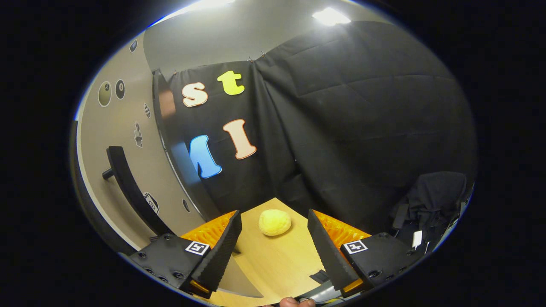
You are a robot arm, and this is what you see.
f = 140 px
[request] Work out how far the point at (338,138) is from the camera's viewpoint.
[reply] The camera is 68.6 cm from the point at (338,138).
[request] Find the depth of the point at (237,80).
[reply] About 96.0 cm.
[request] Please determine whether the point at (365,123) is closer to the camera than the point at (230,105).
[reply] yes
[request] Could you work out the distance between the point at (239,131) and the point at (269,128)?
[reply] 22.9 cm or so.
[request] Give the depth of the point at (219,241) relative to the camera.
[reply] It's about 7.9 cm away.
